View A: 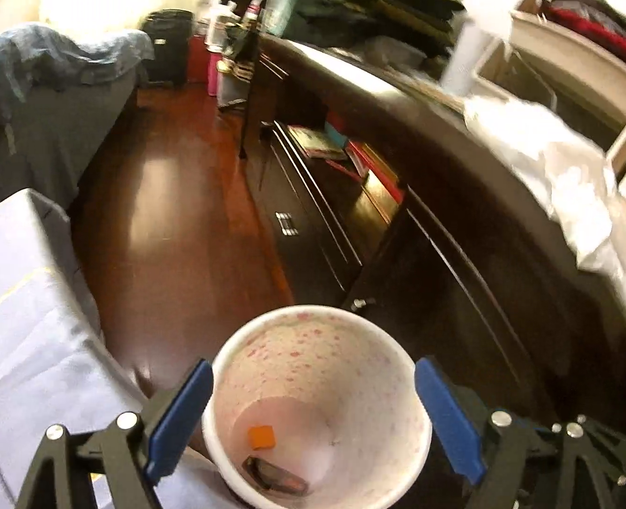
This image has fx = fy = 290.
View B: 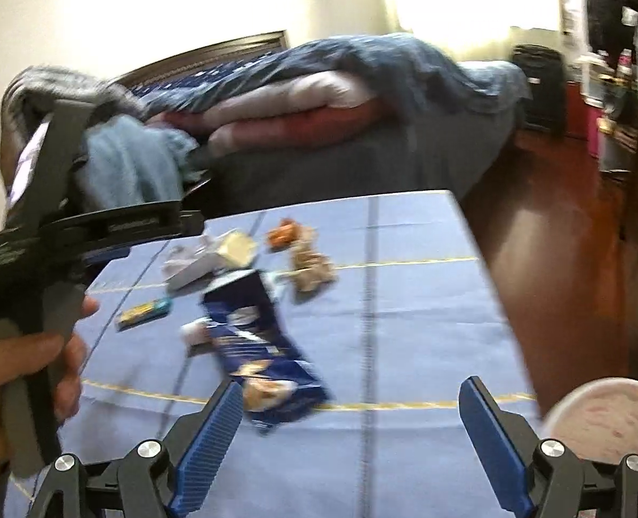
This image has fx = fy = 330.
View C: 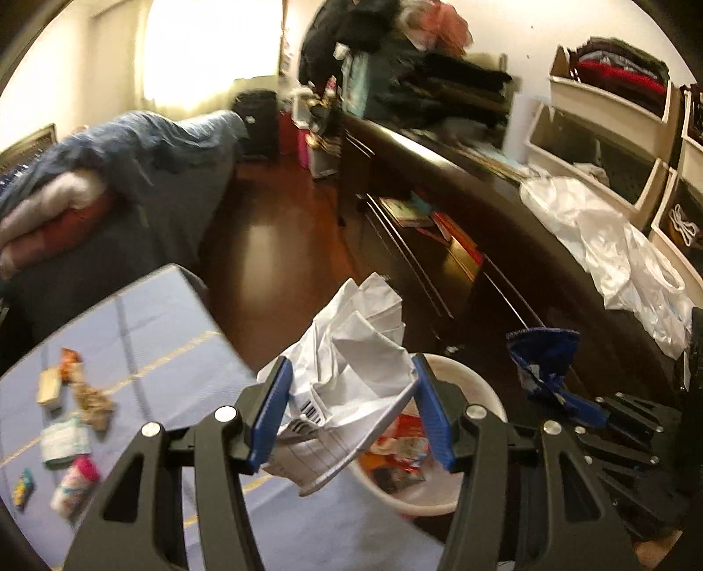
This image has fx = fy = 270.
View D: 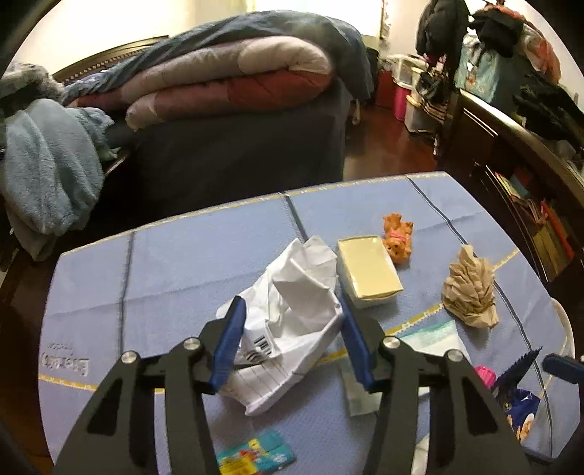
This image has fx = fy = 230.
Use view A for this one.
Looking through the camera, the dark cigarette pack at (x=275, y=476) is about 30.9cm away.
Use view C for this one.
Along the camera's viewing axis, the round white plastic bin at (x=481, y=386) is 32.8cm out.
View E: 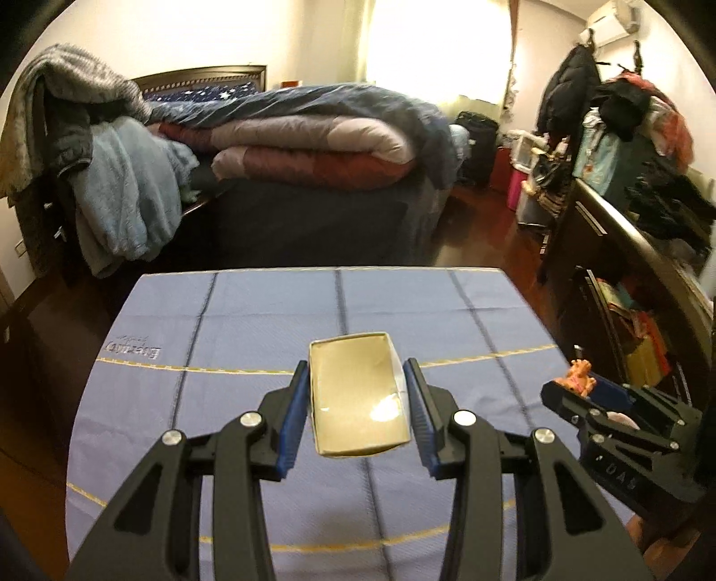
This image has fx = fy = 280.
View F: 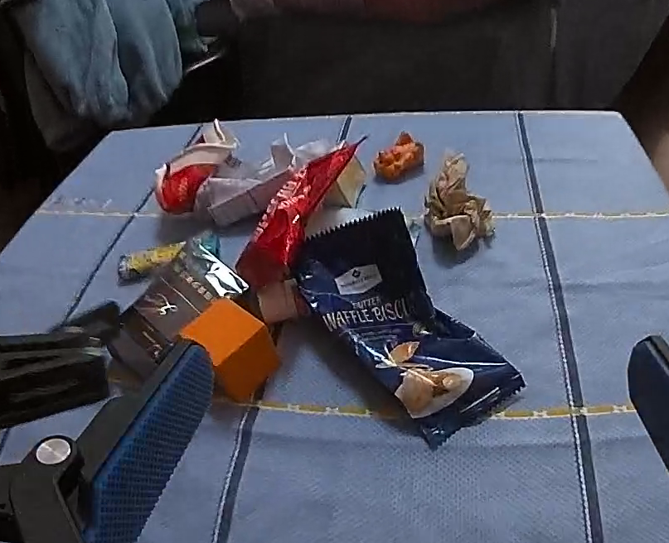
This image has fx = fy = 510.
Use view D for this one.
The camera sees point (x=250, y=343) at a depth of 9.9cm.
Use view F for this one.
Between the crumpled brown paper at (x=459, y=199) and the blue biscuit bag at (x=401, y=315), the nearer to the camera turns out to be the blue biscuit bag.
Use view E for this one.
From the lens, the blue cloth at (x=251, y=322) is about 28.1cm away.
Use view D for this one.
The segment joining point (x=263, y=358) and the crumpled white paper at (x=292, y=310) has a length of 2.9cm.
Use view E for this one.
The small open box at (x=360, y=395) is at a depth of 10.3cm.
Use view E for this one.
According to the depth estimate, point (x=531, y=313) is 33.7cm from the camera.
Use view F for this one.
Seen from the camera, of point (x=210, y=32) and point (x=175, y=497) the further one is point (x=210, y=32).
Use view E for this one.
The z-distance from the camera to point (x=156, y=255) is 52.8cm.
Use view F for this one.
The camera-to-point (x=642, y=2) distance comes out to 106.6cm.
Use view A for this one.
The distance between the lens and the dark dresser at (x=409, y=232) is 35.3cm.
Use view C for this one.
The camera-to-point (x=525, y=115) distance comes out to 44.0cm.
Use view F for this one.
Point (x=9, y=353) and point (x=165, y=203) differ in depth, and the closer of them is point (x=9, y=353).
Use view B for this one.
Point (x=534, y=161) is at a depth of 166.0cm.
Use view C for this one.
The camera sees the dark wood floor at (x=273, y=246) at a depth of 129.6cm.
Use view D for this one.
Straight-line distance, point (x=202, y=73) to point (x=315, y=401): 55.5cm.
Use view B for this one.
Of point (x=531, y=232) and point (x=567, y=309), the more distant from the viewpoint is point (x=531, y=232).
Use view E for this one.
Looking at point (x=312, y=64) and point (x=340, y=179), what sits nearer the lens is point (x=340, y=179).
